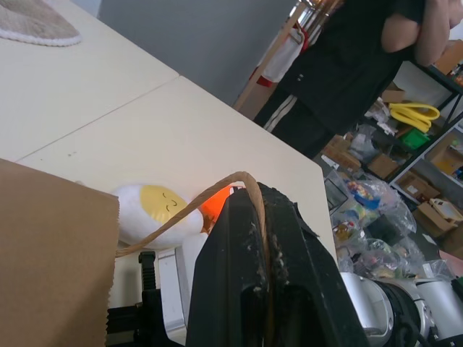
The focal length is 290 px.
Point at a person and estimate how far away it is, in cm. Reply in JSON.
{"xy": [346, 65], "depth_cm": 89.0}
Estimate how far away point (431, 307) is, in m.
0.27
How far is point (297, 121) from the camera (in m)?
0.96
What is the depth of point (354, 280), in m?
0.24
